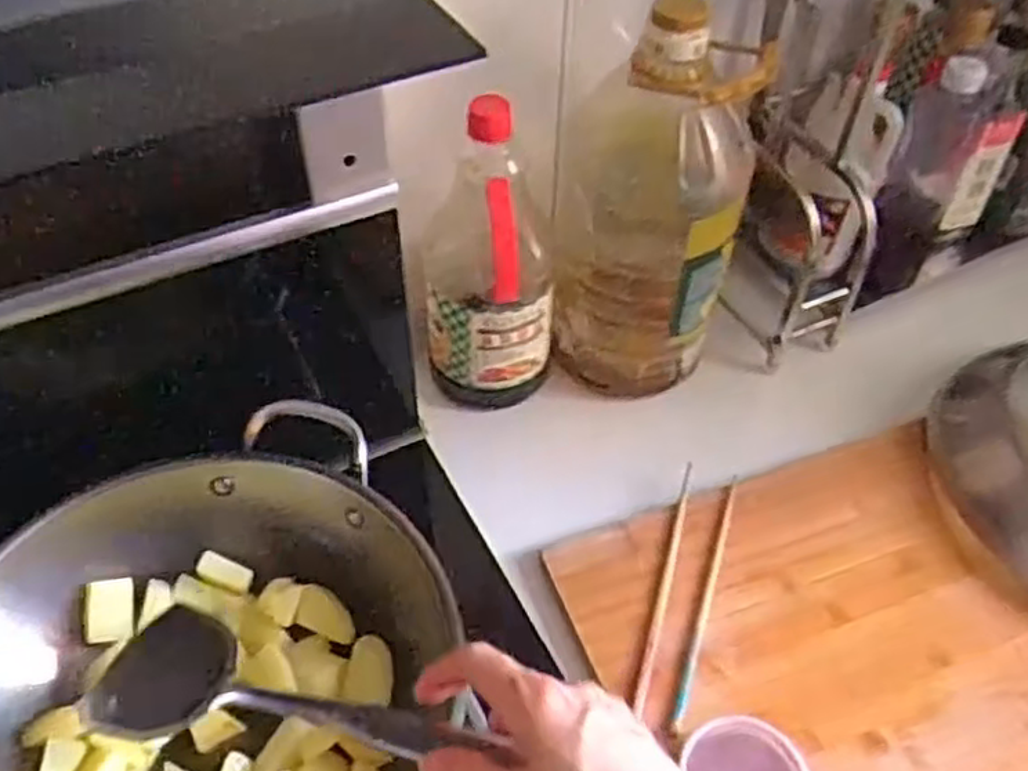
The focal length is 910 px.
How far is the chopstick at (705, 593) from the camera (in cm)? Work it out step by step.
Endpoints: (735, 481), (673, 733)
Actual size ≈ 20.3 cm
Size in the image = √((735 - 673)² + (733 - 481)²) = 260 px
Depth = focal length · actual size / size in the image = 910 · 20.3 / 260 = 71.0 cm
